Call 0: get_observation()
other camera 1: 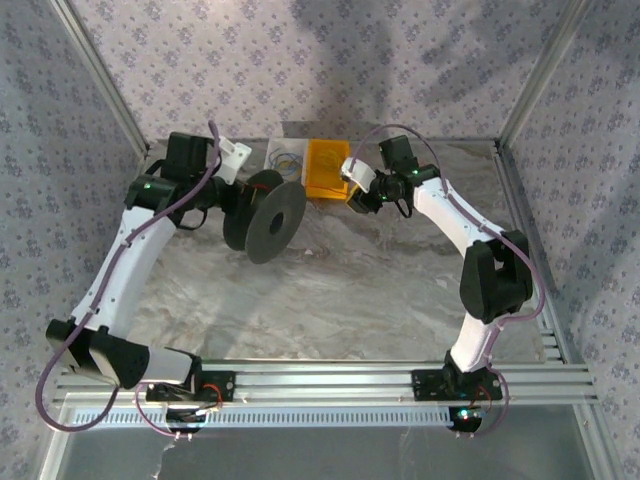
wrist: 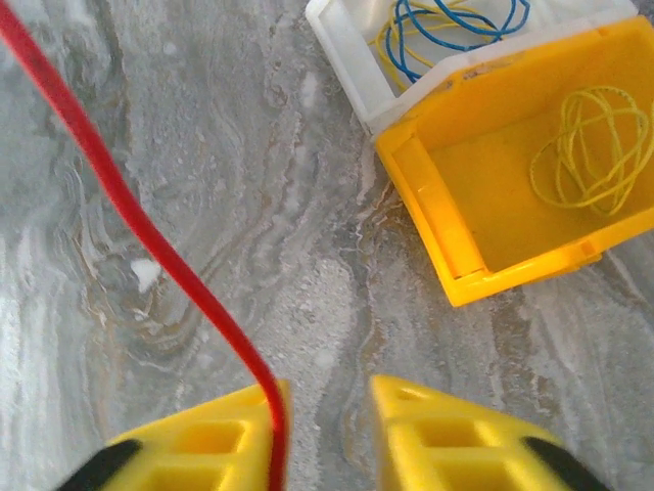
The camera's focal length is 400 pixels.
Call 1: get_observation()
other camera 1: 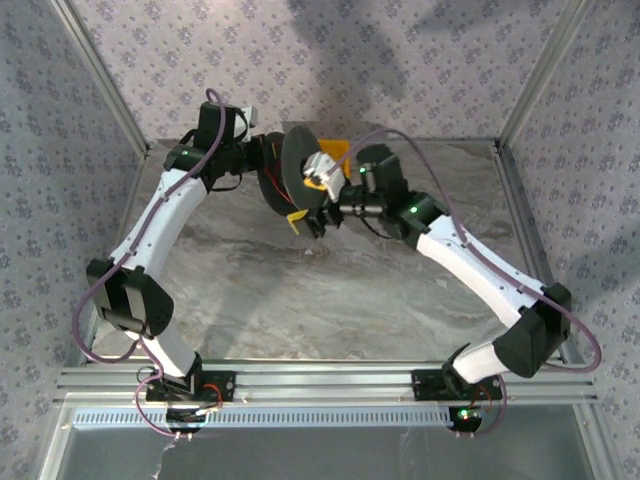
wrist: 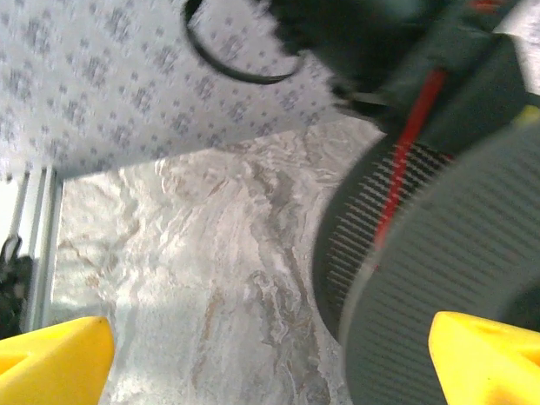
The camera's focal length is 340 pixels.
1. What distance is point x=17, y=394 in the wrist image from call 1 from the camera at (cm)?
It's about 6.1cm away.
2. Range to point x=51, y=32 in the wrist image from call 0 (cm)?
Somewhere near 30.6cm.
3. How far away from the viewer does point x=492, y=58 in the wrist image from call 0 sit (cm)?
Roughly 23.1cm.
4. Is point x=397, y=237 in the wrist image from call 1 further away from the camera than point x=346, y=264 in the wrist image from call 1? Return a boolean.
False
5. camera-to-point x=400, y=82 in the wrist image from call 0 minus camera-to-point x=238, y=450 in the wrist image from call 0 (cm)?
About 23.1cm further away.
